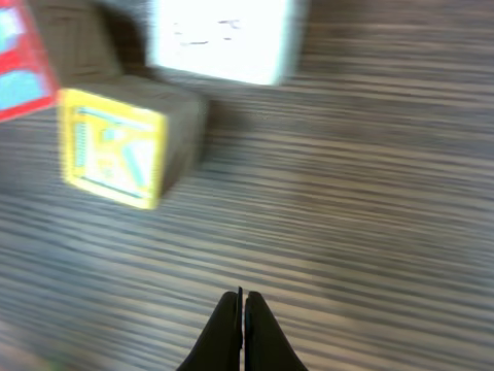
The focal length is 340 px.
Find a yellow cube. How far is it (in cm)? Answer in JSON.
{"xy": [133, 119], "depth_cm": 8.5}
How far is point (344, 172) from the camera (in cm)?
10.7
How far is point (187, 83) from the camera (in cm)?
10.9
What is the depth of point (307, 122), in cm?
10.4
